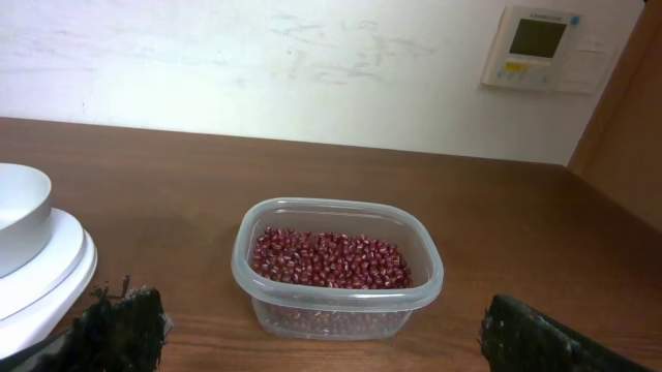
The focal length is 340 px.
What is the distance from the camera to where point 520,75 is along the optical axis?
58.1cm

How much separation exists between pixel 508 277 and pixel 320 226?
0.722ft

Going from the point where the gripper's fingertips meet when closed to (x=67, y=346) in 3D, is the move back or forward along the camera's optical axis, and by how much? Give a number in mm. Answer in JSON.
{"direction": "back", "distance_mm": 33}

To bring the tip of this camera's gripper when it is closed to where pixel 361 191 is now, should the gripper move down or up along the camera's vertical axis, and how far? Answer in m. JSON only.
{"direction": "up", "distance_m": 0.025}

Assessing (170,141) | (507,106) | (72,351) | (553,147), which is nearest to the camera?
(72,351)

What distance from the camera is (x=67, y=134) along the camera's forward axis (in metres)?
0.538

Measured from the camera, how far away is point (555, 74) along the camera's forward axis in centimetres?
58.4

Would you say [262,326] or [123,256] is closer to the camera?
[262,326]

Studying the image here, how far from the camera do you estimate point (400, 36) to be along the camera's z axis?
543mm

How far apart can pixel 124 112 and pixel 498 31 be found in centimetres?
64.3

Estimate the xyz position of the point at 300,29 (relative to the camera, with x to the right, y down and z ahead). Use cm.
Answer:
(-4.4, -24.6, 52.9)

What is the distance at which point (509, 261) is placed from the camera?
39.0 centimetres

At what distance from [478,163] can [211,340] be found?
0.550 metres

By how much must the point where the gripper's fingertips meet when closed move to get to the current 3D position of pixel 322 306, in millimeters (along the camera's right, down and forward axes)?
(-4, 45, 127)

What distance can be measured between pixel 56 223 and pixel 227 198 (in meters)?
0.178

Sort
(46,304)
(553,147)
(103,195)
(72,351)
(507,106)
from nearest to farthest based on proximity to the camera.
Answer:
(72,351)
(46,304)
(103,195)
(507,106)
(553,147)

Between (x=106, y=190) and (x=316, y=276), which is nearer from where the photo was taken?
(x=316, y=276)

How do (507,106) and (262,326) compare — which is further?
(507,106)

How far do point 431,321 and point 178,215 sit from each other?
0.297m

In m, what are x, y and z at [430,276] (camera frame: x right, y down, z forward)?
(0.078, 0.069, 0.253)

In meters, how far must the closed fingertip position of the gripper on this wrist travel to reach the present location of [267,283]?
0.138

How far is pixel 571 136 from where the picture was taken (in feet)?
2.143

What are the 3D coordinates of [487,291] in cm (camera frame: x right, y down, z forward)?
(16.4, 11.0, 34.4)

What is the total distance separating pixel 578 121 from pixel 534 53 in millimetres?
183

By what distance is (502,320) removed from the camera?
8.7 cm

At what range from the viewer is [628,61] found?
1.869 ft

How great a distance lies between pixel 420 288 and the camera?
9.38 inches
